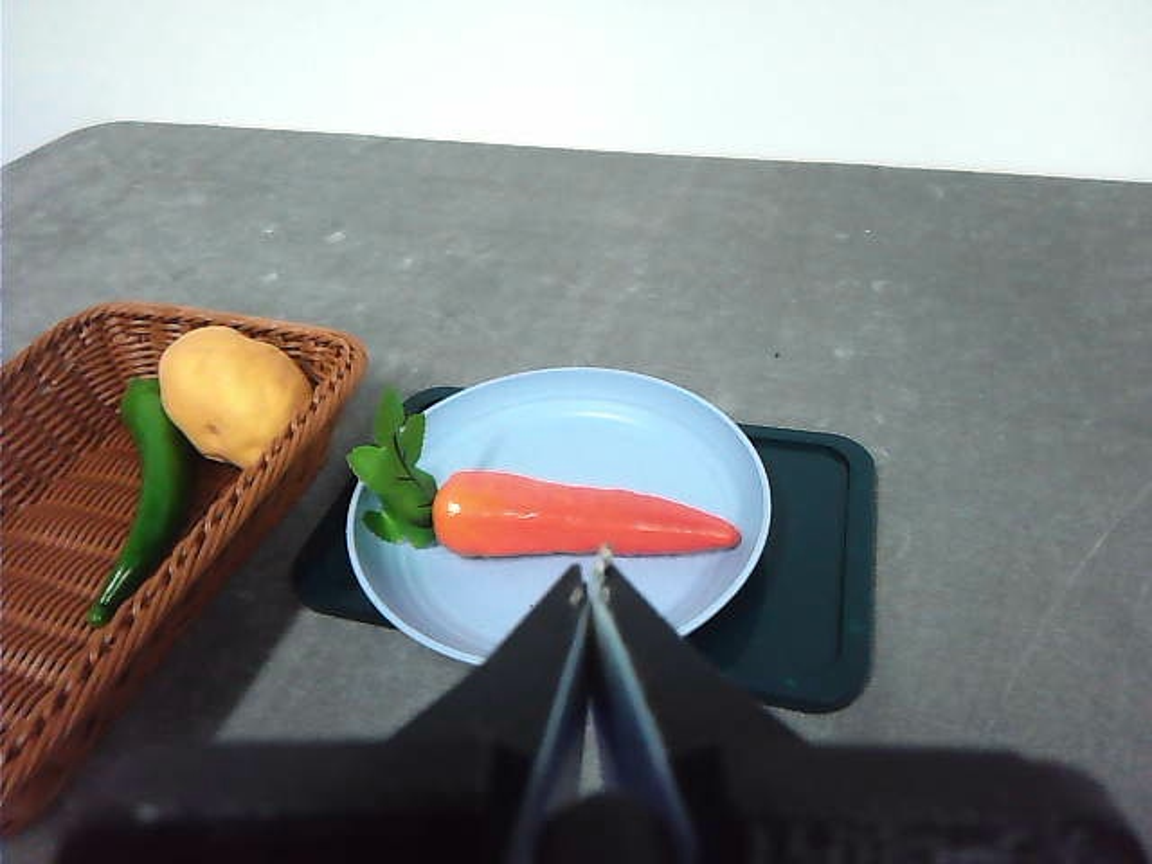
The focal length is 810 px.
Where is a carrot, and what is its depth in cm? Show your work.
Pixel: (490, 513)
Edges: (432, 513), (704, 513)
Size in pixels = 704 - 432 = 272 px
Real size ≈ 12.3 cm
Depth = focal length · real size / size in pixels = 810 · 12.3 / 272 = 36.6 cm
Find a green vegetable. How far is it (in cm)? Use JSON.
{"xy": [386, 467], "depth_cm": 35.8}
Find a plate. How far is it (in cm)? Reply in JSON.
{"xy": [589, 427], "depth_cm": 44.6}
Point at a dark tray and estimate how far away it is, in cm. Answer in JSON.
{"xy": [789, 638], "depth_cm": 34.7}
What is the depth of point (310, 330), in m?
0.441
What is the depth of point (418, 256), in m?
0.629
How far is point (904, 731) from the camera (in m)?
0.318
